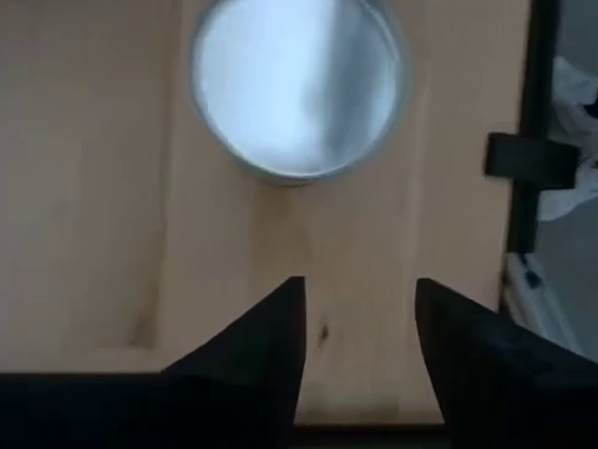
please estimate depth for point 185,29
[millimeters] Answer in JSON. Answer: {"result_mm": 215}
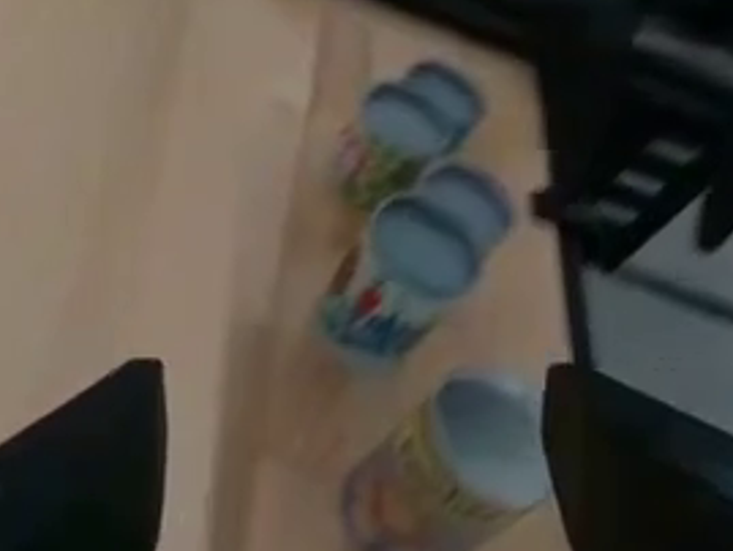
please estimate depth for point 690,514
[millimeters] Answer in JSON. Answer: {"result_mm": 79}
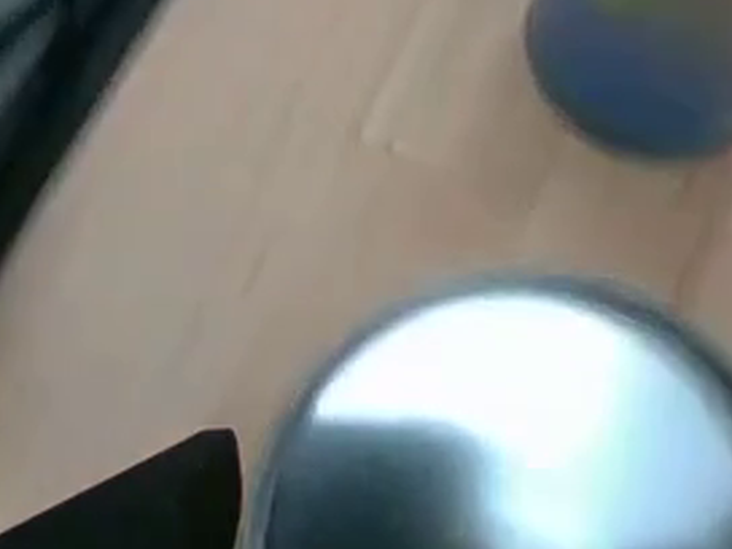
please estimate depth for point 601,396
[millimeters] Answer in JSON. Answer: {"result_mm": 101}
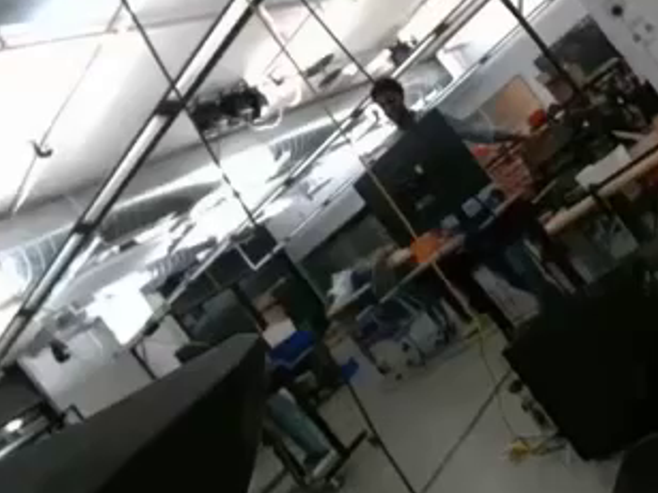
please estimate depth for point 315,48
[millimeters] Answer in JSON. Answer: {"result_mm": 4422}
